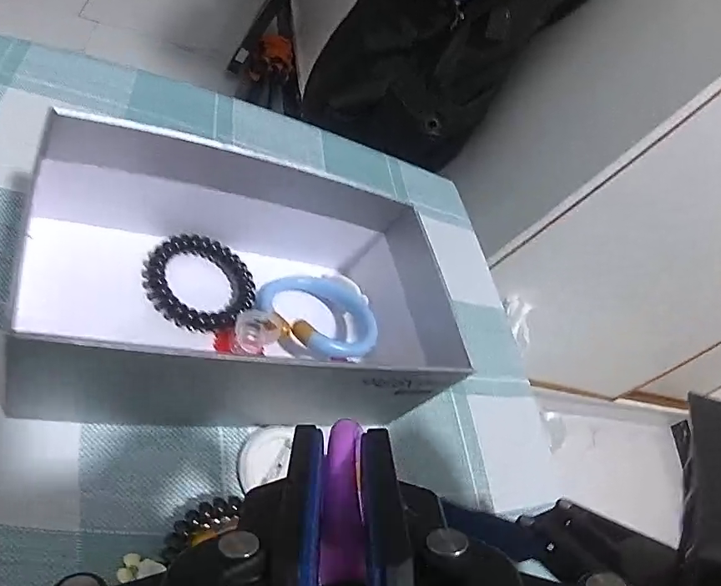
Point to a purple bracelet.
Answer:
[343, 502]

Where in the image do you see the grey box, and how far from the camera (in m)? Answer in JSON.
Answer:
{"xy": [205, 385], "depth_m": 0.162}

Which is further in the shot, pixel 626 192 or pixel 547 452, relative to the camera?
pixel 626 192

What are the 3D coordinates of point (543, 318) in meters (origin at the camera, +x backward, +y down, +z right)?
(-0.699, 0.034, 0.260)

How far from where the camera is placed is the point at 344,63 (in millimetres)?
568

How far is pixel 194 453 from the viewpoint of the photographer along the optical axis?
0.19 meters

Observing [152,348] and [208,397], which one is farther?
[208,397]

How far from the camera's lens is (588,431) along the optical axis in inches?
48.81

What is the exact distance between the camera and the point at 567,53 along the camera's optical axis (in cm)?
50.6

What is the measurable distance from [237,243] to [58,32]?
3.194 feet

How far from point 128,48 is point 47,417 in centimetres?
105.2

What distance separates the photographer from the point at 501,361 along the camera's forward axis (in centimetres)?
34.5

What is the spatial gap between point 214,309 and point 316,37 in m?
1.07

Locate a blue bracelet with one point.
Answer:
(318,322)

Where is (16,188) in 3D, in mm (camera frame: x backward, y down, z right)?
(-197, -51, -158)

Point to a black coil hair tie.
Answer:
[199,285]

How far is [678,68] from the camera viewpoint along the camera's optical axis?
386 mm

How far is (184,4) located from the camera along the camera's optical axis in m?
1.17

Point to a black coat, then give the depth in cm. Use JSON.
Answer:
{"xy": [456, 26], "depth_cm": 48.7}

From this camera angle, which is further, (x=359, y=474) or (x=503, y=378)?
(x=503, y=378)

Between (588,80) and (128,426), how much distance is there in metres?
0.53

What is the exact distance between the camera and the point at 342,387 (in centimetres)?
19.2
